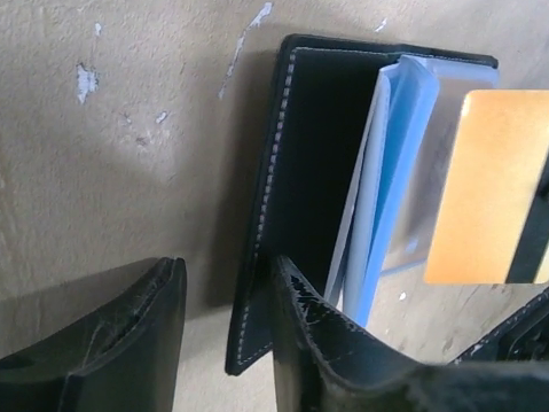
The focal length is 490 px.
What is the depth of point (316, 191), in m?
0.158
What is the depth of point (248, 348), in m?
0.172
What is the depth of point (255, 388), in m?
0.207
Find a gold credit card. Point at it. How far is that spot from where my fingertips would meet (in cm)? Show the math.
Where the fingertips would meet: pixel (225, 268), depth ≈ 14.8 cm
Gold credit card: pixel (532, 133), depth ≈ 17.5 cm
Forward = object depth - fingertip depth = 17.5 - 14.8 = 2.7 cm
Right of the fingertips ≈ 10.8 cm
Down from the fingertips ≈ -4.3 cm
Straight-line distance = √(forward² + right² + down²) = √(2.7² + 10.8² + (-4.3)²) = 11.9 cm
